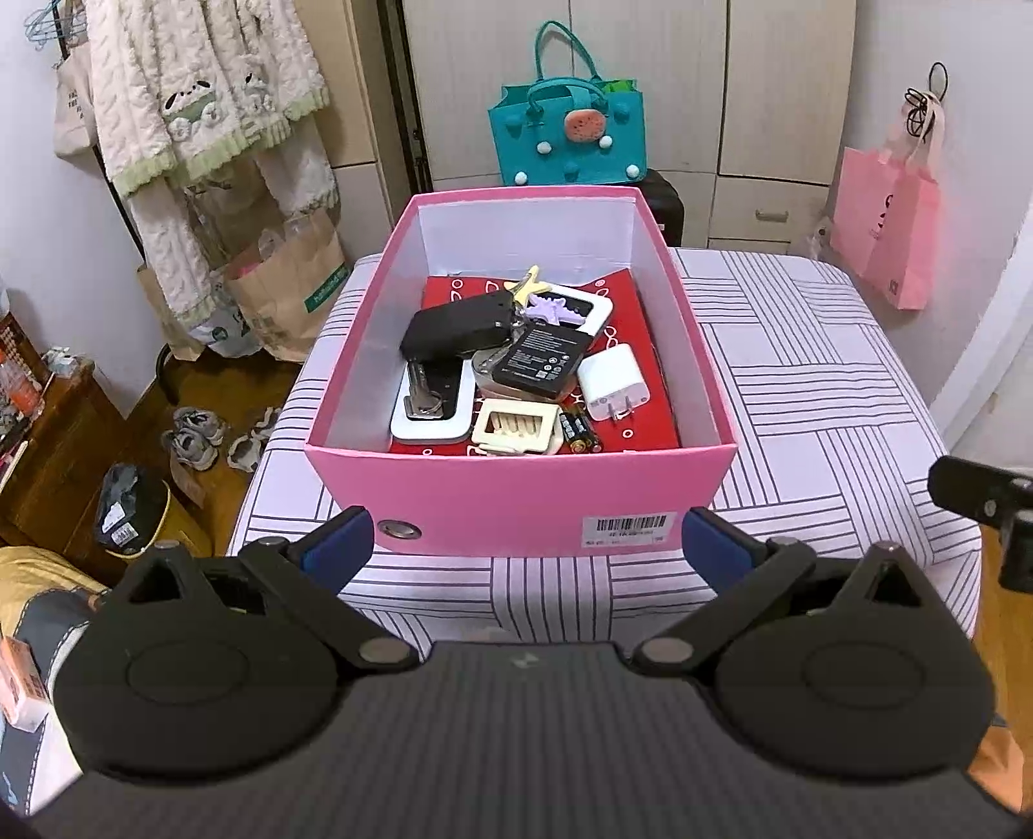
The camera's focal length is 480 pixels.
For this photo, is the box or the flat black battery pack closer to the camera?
The box.
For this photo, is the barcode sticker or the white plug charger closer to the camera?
The barcode sticker.
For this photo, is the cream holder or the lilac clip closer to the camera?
The cream holder.
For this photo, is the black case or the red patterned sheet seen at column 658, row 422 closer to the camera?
The red patterned sheet.
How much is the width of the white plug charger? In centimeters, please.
4.3 cm.
